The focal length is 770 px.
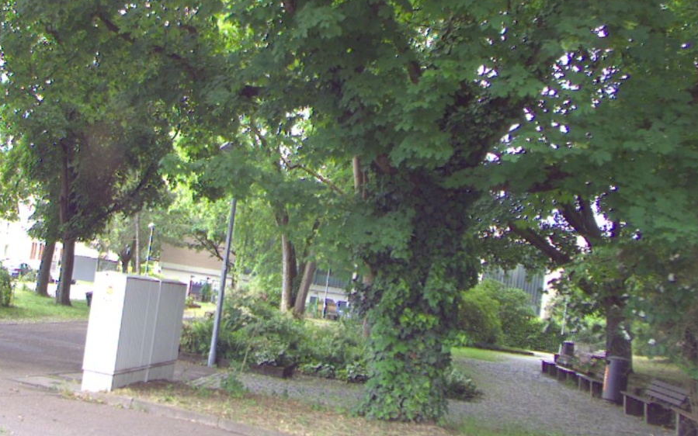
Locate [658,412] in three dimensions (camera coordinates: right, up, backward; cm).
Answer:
(579, -363, -1602)

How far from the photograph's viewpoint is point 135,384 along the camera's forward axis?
28.6 feet

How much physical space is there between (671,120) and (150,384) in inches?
236

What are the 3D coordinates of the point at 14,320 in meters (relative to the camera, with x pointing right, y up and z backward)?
(-8.35, -2.46, -17.98)

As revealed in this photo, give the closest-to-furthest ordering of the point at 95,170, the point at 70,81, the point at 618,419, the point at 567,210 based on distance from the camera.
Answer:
the point at 567,210 < the point at 70,81 < the point at 618,419 < the point at 95,170

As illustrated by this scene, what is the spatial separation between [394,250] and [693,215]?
3.15m

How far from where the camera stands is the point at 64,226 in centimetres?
2568

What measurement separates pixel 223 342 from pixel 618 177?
30.5ft

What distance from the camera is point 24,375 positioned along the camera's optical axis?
911 cm

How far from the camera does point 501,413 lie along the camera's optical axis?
13.9m

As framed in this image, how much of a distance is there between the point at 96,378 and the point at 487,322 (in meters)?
35.5

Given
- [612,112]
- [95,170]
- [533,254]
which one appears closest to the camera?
[612,112]

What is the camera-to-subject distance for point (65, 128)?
22604 mm

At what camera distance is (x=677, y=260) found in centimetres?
781

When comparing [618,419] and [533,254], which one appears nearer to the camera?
[618,419]

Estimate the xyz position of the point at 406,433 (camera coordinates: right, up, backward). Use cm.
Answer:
(60, -226, -851)

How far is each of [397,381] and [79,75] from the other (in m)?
6.50

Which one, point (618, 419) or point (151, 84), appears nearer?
point (151, 84)

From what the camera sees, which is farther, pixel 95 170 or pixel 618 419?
pixel 95 170

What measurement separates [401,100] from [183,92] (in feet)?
13.3

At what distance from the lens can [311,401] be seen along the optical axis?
11424mm

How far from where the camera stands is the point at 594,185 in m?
7.44

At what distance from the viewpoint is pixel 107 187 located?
84.4 ft
